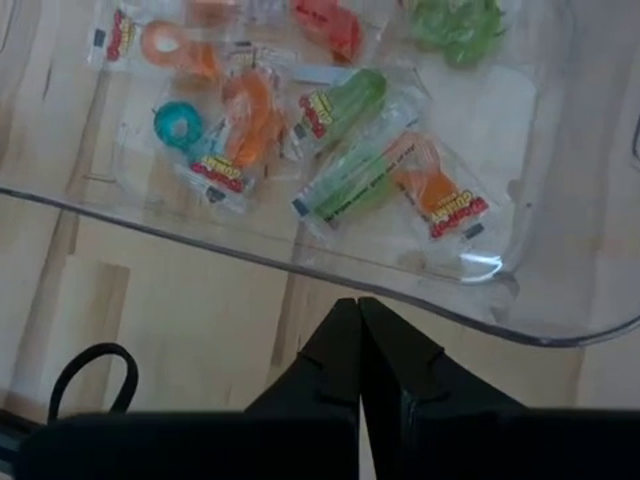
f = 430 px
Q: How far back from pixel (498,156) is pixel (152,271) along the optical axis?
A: about 36 millimetres
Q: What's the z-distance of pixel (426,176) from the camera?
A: about 211 millimetres
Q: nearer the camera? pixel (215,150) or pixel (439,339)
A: pixel (439,339)
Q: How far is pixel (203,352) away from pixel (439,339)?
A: about 122 millimetres
